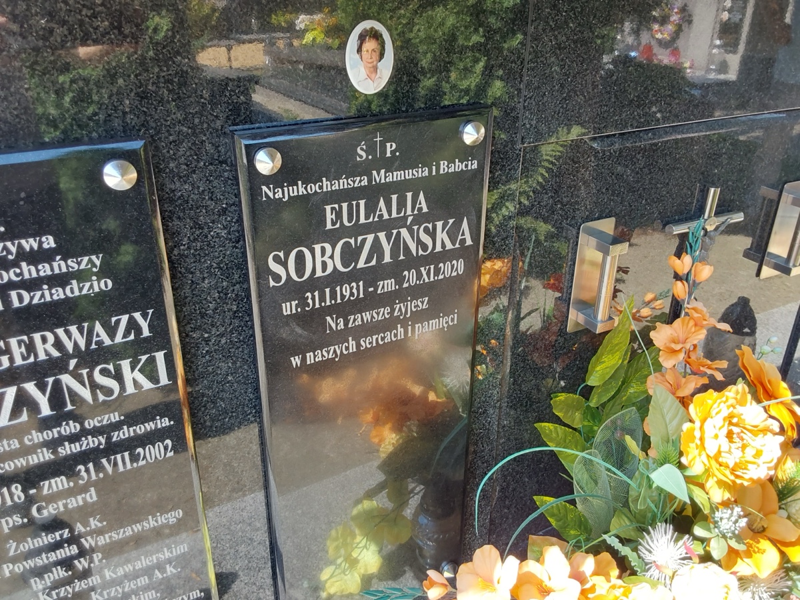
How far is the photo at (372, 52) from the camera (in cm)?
79.2
